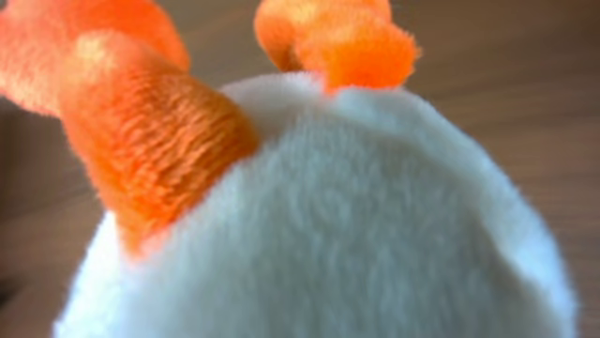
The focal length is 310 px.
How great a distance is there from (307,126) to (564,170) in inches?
13.54

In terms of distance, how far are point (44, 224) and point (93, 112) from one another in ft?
2.590

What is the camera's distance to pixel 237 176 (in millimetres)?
57

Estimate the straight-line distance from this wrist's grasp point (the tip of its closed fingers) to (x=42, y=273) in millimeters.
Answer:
763

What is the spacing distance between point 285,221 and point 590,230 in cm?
35.3

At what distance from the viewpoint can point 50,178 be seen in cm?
66.2

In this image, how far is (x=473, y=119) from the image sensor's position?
1.083ft

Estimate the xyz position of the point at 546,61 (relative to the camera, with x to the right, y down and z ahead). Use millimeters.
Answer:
(256, -109, 310)

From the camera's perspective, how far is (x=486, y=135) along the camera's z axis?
0.323 meters

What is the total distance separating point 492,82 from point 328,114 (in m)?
0.345

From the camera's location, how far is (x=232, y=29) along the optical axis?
19.58 inches

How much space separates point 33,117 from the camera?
73.5 centimetres

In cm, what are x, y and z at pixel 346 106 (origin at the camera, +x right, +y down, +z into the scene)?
(1.0, -1.3, 6.4)

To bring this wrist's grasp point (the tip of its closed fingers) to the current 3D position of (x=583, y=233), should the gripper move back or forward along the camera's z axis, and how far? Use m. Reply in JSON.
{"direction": "forward", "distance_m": 0.183}

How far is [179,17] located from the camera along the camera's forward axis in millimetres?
556

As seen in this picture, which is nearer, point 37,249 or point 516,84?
point 516,84

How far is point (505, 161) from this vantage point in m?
0.312

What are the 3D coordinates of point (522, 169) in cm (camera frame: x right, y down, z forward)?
(22.8, 0.2, 30.5)

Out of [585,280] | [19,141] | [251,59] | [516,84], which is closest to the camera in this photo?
[585,280]

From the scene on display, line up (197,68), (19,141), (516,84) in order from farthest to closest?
(19,141) → (197,68) → (516,84)

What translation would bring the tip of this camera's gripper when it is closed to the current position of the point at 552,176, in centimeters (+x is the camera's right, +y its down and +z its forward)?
(24.9, -2.6, 19.9)

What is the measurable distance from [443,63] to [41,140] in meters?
0.845

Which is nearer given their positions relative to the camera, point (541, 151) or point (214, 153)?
point (214, 153)

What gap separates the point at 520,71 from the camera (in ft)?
1.044

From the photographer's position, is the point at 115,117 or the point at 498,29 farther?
the point at 498,29

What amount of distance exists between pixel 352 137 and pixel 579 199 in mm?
339

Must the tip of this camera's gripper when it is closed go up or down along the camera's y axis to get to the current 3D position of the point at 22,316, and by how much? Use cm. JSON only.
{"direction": "down", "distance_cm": 27.2}
